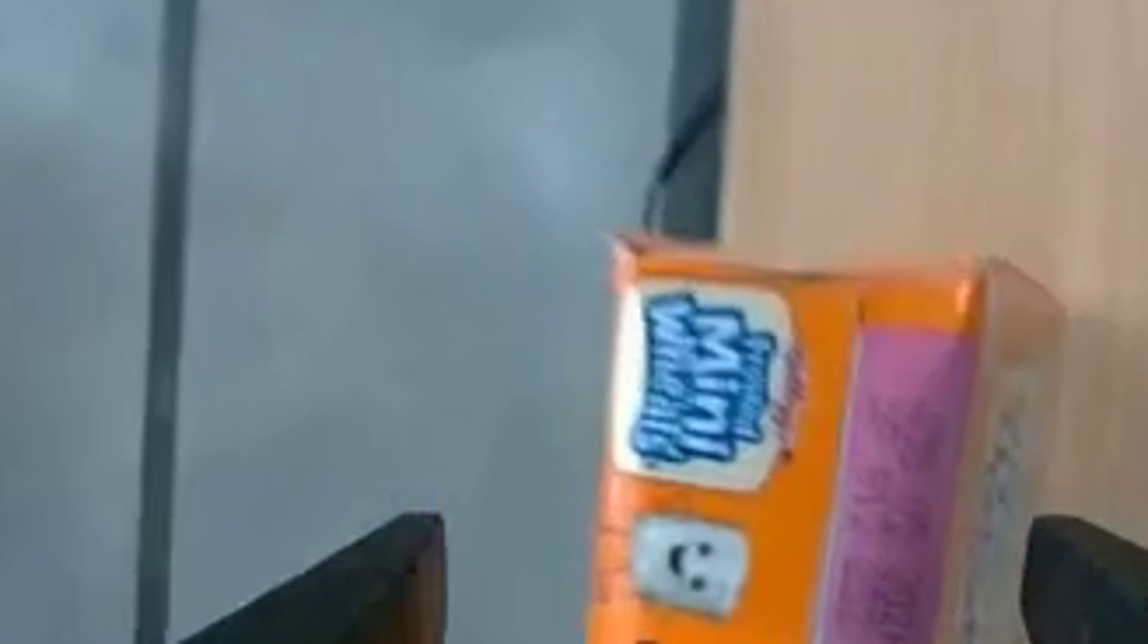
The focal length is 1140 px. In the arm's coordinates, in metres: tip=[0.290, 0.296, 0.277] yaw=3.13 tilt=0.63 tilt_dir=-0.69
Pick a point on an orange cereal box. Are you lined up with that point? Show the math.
Orange cereal box: pixel (799, 575)
Spot straight below the gripper: (778, 562)
Error right in the image ≈ 0.002 m
Error up in the image ≈ -0.001 m
Image right, in the arm's axes = (cos(yaw), sin(yaw)) = (cos(3.13), sin(3.13)) = (-1.000, 0.012)
Image up, in the arm's axes = (-sin(yaw), cos(yaw)) = (-0.012, -1.000)
Move = error right × image right + error up × image up = 0.002 × (-1.000, 0.012) + (-0.001) × (-0.012, -1.000) = (-0.002, 0.001) m
New position = tip + move = (0.290, 0.296) + (-0.002, 0.001) = (0.288, 0.297) m
Distance to move = √((-0.002)² + 0.001²) = 0.002 m
Lined up (within 0.02 m)? 0.002 < 0.02, so yes
